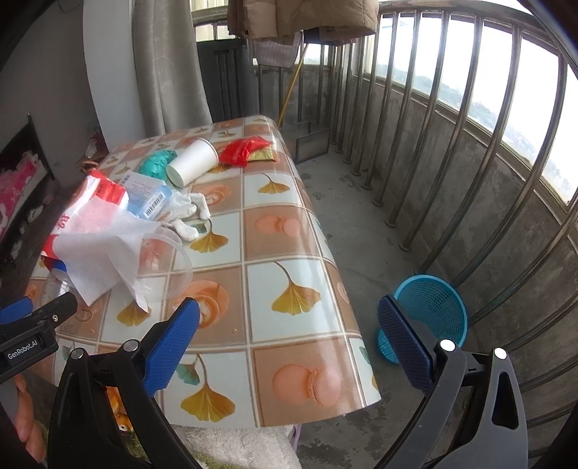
Could you figure out which of the spot at x=364, y=117 and the blue basket located at x=437, y=307 is farther away?
I'd go with the spot at x=364, y=117.
The spot at x=132, y=356 or the spot at x=109, y=206: which one is nearer the camera?
The spot at x=132, y=356 is nearer.
Who's farther from the camera here, the spot at x=307, y=307 or the spot at x=263, y=369?
Farther: the spot at x=307, y=307
Distance of the blue basket located at x=437, y=307 relative to the spot at x=364, y=117?
Roughly 103.4 cm in a straight line.
How far is the spot at x=241, y=76 from me, looking through this camera?
Somewhere near 82.1 cm.
